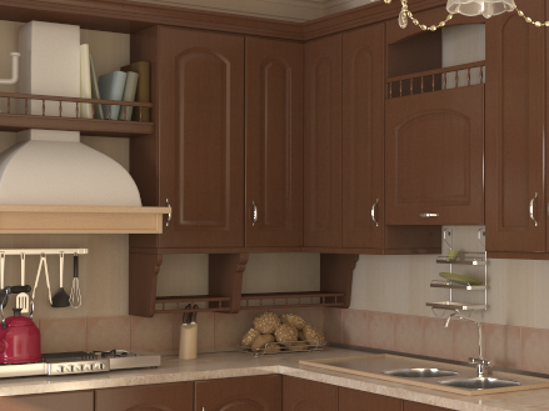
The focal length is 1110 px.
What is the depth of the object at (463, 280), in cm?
441.6
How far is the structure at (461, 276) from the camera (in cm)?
446.2
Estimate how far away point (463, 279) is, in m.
4.39
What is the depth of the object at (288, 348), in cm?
501.6
